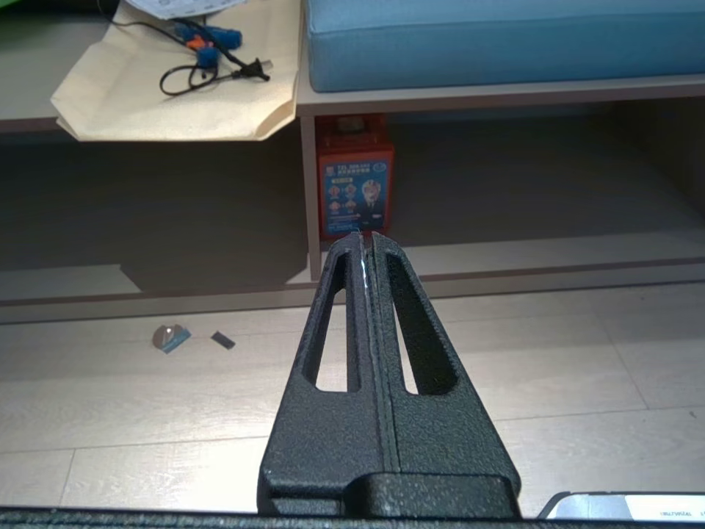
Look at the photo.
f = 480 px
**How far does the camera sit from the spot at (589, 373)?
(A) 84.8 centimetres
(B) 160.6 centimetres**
A

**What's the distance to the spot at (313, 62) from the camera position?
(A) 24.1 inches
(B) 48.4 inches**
A

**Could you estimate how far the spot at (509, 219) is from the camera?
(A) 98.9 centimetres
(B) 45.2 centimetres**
A

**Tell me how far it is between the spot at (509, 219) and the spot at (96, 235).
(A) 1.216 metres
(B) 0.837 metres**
B

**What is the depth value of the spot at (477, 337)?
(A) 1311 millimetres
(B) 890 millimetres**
B

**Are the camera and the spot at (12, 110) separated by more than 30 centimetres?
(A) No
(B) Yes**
B

